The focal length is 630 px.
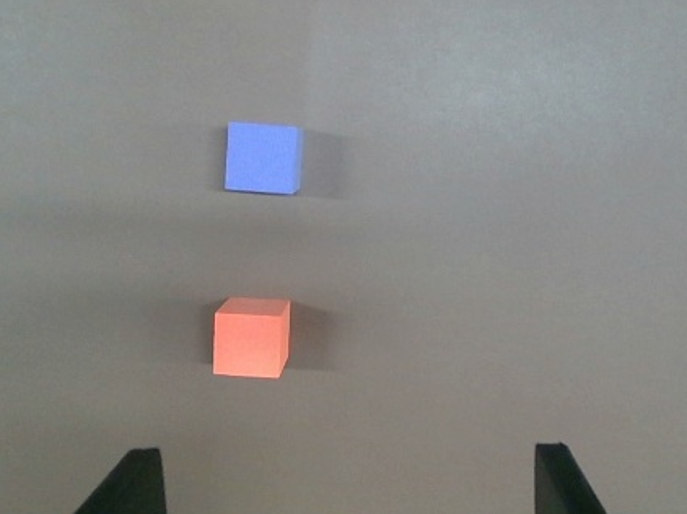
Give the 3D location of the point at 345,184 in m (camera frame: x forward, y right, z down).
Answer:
(0.626, 0.003, -0.072)

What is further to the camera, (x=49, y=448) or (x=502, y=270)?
(x=49, y=448)

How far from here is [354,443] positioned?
2.234ft

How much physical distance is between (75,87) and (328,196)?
26.8 centimetres

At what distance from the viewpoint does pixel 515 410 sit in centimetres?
66.1

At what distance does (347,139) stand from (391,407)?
0.284 meters

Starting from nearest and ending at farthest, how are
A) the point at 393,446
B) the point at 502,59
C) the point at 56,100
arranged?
the point at 502,59, the point at 56,100, the point at 393,446

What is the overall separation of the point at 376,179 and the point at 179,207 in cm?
19.9

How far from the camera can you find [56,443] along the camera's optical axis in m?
0.703

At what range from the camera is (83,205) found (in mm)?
649

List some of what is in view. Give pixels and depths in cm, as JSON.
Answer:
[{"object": "orange block", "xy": [251, 335], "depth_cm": 59.8}, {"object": "purple block", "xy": [262, 155], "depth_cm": 56.1}]

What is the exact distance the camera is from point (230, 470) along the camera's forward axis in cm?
69.7

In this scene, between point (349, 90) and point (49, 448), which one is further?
point (49, 448)

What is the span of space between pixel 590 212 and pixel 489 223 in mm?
102

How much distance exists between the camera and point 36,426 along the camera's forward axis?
2.299 feet

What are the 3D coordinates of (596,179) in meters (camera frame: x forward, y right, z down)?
(0.607, 0.252, -0.077)

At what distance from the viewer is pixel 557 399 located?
65.6 centimetres

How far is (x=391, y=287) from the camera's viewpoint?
2.112 feet
